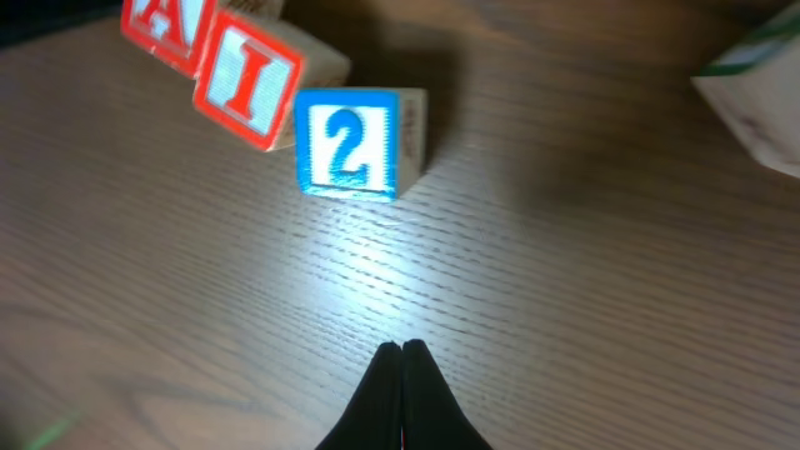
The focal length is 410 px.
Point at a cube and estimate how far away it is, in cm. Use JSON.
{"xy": [165, 24], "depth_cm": 11.6}
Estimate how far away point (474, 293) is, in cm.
14.5
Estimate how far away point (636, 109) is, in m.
0.111
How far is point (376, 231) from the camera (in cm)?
14.9
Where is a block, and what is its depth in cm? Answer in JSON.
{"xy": [359, 125], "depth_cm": 10.6}
